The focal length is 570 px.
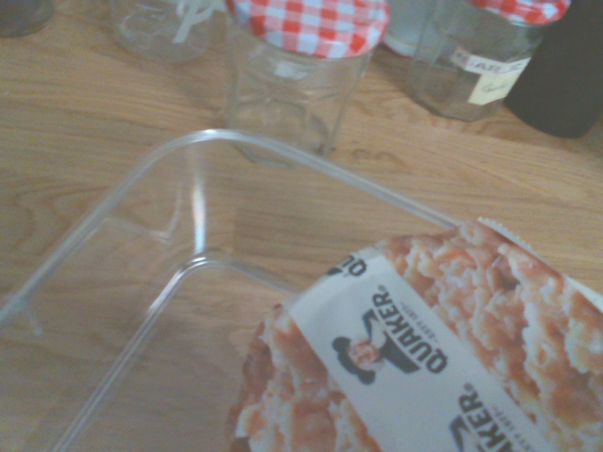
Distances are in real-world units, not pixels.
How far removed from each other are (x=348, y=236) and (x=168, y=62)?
0.629 ft

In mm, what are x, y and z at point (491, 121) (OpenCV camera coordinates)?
(141, -74, 429)

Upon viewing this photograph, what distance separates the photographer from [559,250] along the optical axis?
358 millimetres

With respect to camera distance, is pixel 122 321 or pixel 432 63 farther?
pixel 432 63

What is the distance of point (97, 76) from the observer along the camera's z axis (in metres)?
0.386

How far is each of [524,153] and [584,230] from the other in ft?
0.234

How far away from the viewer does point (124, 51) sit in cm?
40.6

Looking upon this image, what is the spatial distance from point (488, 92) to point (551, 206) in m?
0.090

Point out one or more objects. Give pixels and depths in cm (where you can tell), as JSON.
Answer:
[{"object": "foil lid", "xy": [405, 358]}, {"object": "red-checked lid", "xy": [316, 24], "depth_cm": 29.0}]

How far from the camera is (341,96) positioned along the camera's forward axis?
12.85 inches

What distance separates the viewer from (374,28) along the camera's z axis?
295 mm

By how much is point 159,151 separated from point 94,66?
156mm

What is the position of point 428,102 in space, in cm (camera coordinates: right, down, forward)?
(9.2, -8.7, 42.2)

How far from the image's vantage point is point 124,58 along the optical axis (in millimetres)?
402

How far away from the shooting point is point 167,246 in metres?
0.307

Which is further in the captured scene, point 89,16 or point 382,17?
point 89,16

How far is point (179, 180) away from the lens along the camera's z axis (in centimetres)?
29.6
